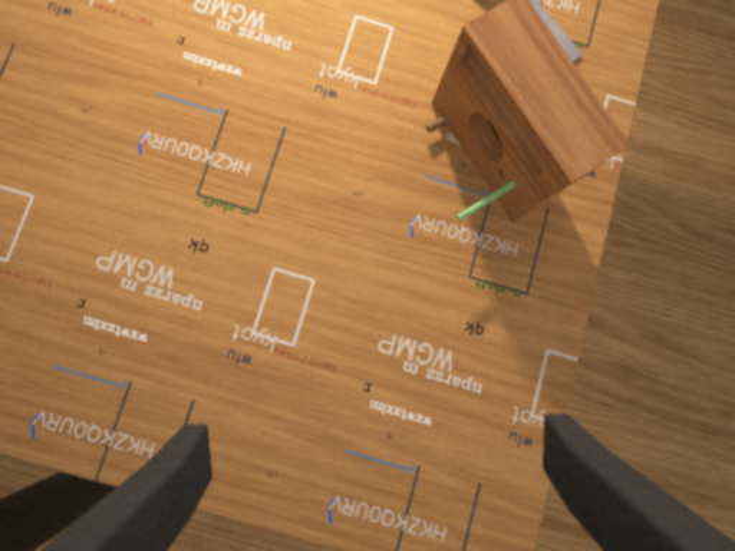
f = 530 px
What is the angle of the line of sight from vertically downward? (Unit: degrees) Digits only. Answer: 9
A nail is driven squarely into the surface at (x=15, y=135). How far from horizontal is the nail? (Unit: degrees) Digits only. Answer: 90
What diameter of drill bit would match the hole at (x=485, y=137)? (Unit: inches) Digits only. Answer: 2.0
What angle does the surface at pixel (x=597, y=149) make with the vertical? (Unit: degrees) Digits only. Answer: 90
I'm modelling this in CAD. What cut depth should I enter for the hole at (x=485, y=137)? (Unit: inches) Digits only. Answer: 0.8
